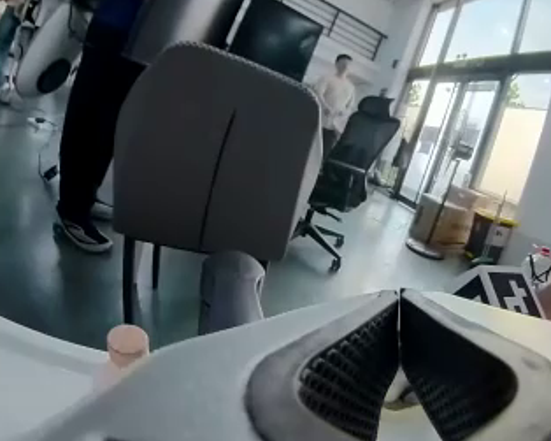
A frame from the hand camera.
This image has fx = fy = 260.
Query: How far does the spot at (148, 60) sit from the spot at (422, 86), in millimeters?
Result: around 4664 millimeters
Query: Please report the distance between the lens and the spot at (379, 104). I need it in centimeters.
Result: around 152 centimeters
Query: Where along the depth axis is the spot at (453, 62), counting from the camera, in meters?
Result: around 3.08 meters
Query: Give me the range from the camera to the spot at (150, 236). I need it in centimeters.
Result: around 59 centimeters
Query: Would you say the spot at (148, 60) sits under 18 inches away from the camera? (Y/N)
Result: N
